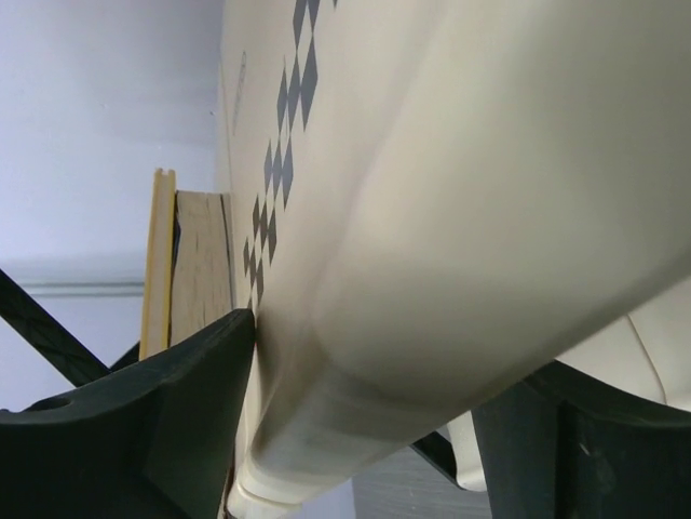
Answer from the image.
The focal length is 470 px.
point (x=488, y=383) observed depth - 79 millimeters.
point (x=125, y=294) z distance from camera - 845 millimeters.
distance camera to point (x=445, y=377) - 80 millimeters.
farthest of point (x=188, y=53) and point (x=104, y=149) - Point (x=104, y=149).
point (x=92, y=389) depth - 85 millimeters.
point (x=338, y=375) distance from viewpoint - 87 millimeters.
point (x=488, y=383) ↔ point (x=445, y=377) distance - 7 millimeters.
